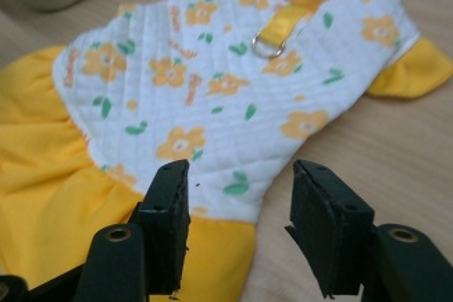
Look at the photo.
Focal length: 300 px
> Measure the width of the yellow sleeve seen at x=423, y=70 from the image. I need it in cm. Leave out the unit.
2.8
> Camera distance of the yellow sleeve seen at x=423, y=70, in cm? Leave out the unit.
19.9
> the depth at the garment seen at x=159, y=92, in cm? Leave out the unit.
20.7
